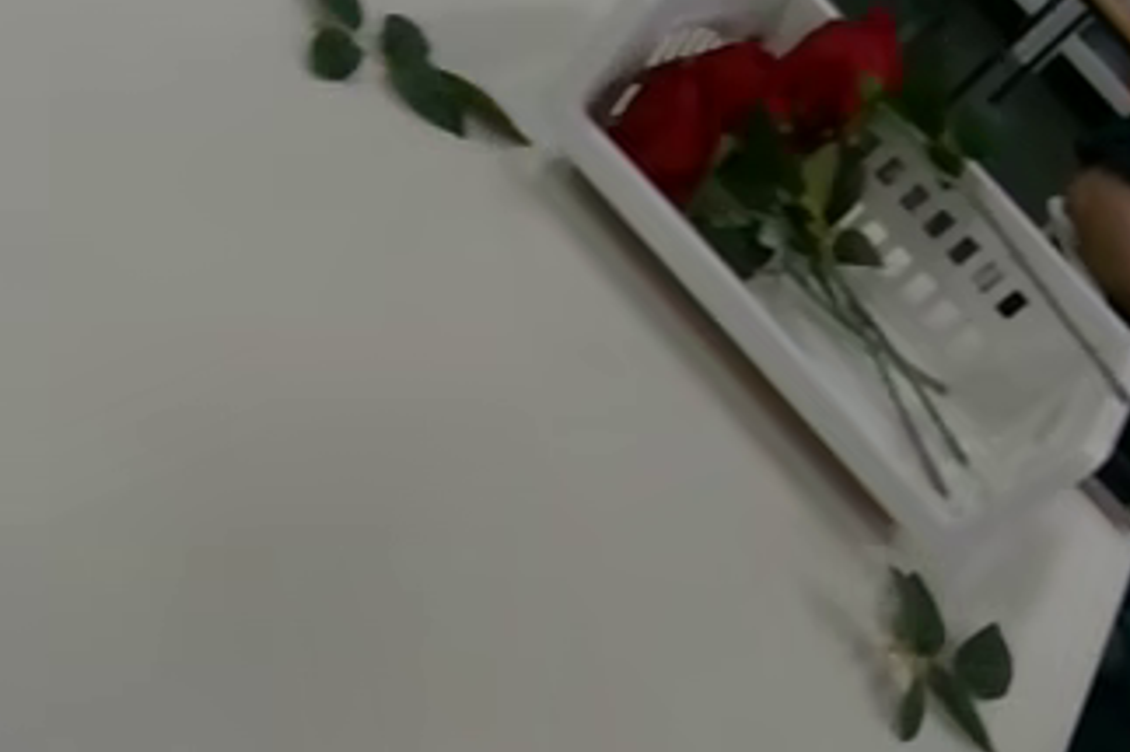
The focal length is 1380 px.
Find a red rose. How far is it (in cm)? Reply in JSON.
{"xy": [823, 82], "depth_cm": 85.8}
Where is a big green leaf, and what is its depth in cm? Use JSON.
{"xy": [914, 610], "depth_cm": 75.4}
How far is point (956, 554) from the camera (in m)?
0.772
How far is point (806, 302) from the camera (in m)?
0.893
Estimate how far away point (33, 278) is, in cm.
52.7
